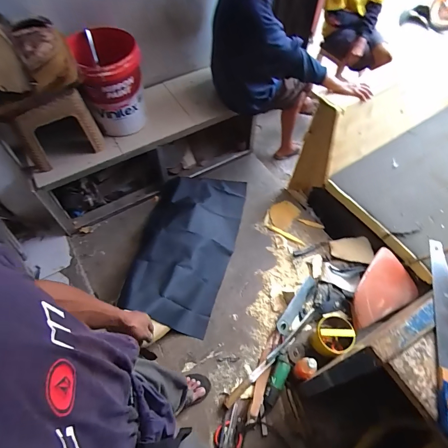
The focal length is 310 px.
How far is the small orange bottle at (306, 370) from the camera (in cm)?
123.1
